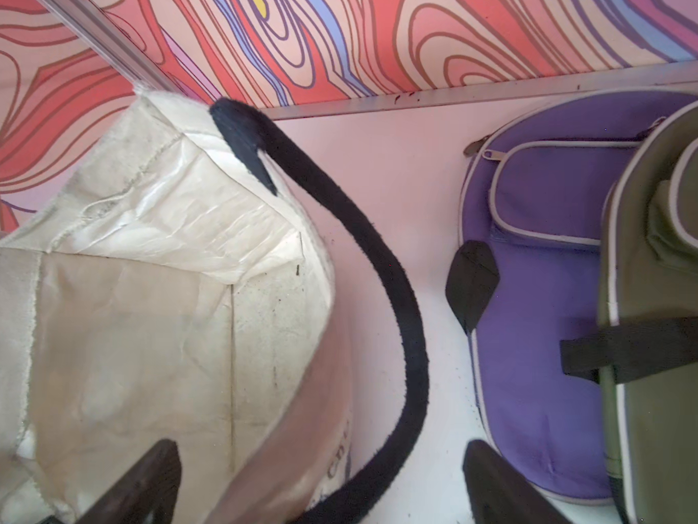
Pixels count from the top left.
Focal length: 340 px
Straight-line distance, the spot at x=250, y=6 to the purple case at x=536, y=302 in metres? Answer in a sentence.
I'd say 0.42 m.

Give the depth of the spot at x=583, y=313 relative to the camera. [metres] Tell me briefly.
0.25 m from the camera.

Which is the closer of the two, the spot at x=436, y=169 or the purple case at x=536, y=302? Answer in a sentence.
I'd say the purple case at x=536, y=302.

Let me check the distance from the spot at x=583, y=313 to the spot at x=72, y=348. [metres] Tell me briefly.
About 0.37 m, straight-line.

